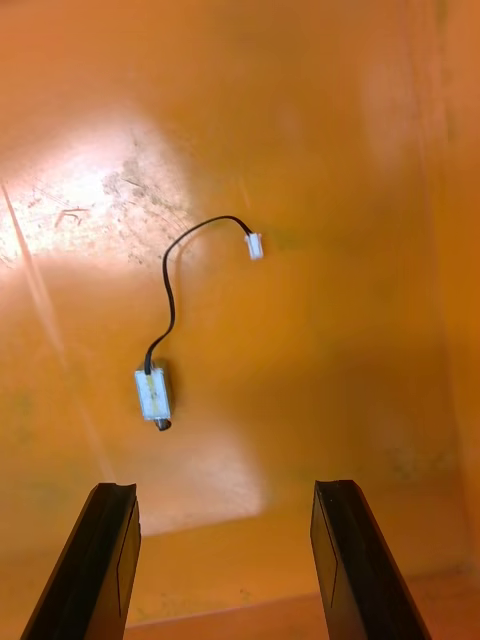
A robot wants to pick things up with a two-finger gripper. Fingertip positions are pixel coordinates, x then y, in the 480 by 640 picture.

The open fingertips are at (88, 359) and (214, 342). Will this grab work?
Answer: Yes

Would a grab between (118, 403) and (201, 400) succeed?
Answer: Yes

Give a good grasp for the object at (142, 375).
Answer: [[116, 387], [199, 382]]

